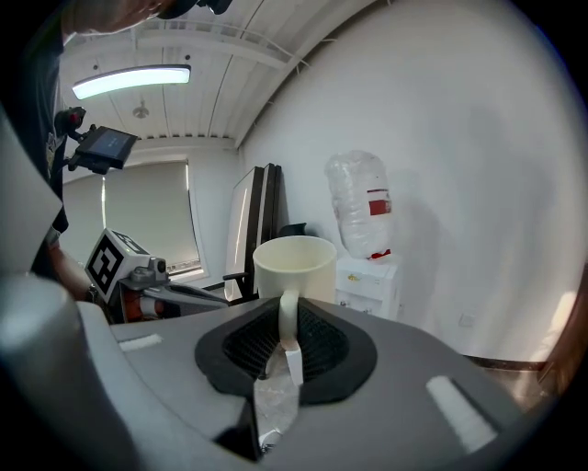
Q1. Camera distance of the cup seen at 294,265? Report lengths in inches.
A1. 5.5 inches.

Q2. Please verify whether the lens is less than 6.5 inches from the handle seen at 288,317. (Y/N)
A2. Y.

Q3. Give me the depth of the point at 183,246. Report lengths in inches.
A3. 79.9 inches.

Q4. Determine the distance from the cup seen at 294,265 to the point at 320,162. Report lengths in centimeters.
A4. 114.1 centimeters.

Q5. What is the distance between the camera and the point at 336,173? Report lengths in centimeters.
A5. 54.3 centimeters.

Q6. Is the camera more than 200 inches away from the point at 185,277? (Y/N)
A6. N.

